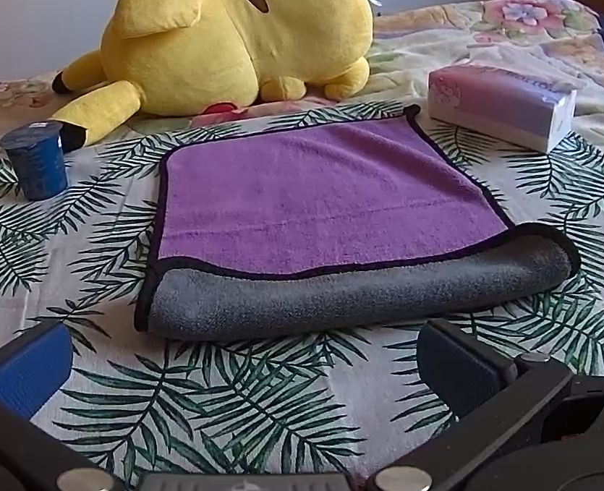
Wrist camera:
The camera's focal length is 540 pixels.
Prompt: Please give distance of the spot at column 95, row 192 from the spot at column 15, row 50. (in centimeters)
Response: 141.5 centimetres.

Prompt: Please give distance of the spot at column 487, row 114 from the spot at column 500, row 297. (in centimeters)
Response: 28.2 centimetres.

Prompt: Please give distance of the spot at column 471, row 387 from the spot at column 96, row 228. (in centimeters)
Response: 41.5 centimetres.

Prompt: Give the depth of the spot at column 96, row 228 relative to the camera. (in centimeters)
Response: 45.9 centimetres.

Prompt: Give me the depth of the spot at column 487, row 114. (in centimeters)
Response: 55.2 centimetres.

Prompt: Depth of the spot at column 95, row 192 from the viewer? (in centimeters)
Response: 51.8 centimetres.

